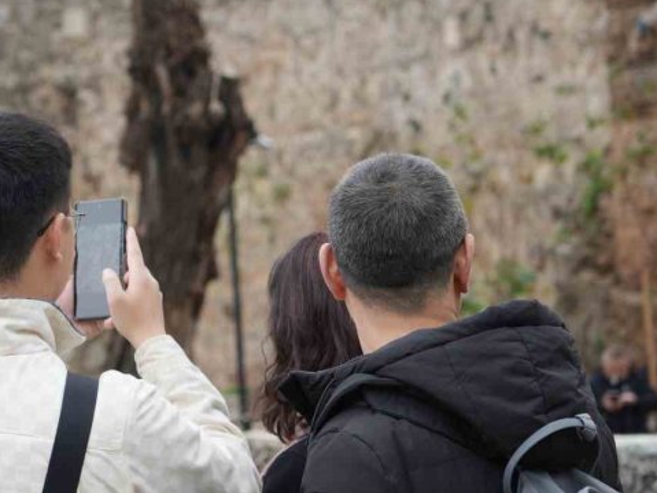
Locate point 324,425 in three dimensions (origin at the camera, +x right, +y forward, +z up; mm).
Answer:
(-6, 2002, -232)

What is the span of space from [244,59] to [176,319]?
7590 millimetres

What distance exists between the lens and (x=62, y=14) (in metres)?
17.0

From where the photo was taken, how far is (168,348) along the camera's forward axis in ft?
6.69

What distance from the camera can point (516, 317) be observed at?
2.04 meters

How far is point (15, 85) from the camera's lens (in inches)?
683

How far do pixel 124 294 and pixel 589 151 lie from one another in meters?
11.3

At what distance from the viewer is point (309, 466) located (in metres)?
1.95

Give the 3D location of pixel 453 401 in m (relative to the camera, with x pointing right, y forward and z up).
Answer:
(0.16, 1.94, -0.19)

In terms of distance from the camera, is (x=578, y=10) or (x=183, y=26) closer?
(x=183, y=26)

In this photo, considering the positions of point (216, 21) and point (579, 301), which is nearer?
point (579, 301)

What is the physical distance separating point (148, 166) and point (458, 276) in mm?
5782

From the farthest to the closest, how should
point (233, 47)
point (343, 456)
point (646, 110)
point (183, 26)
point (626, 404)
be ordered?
1. point (233, 47)
2. point (646, 110)
3. point (626, 404)
4. point (183, 26)
5. point (343, 456)

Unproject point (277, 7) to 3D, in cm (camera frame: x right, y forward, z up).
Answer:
(-50, 1514, 237)

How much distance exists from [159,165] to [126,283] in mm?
5781

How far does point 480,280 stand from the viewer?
13580 millimetres

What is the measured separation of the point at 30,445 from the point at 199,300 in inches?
248

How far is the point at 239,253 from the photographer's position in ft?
50.8

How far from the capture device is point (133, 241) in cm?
213

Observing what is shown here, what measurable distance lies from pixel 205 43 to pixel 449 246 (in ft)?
19.7

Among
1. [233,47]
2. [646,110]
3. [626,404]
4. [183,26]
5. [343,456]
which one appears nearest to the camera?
[343,456]

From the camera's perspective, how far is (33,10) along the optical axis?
56.4ft

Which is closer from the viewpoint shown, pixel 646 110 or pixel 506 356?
pixel 506 356
